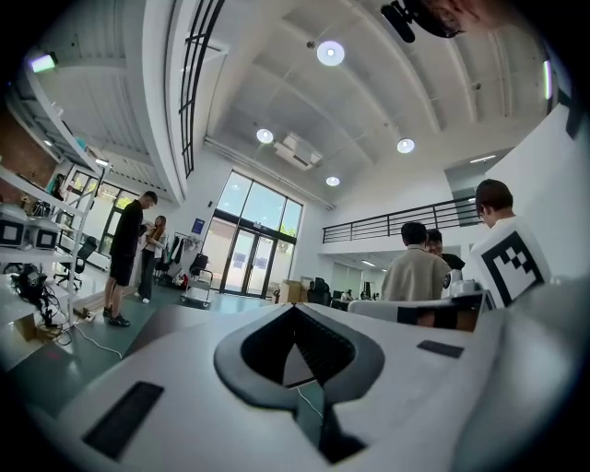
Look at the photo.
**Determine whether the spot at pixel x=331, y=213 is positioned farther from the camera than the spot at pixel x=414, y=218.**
yep

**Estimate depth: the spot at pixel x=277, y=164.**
5.32 m

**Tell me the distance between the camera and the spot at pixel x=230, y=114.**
3.63 m

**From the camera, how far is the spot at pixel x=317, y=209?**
6.56 m

